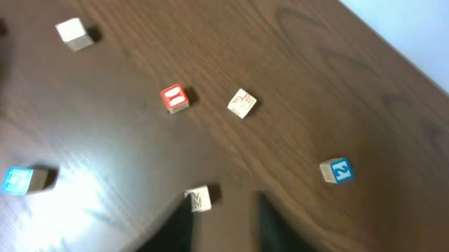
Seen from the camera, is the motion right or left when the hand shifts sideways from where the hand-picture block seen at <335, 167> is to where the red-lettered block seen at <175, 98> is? left
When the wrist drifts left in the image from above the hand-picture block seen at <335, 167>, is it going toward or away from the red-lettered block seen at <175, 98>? toward
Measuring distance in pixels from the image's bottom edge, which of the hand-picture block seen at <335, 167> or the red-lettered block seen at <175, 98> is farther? the red-lettered block
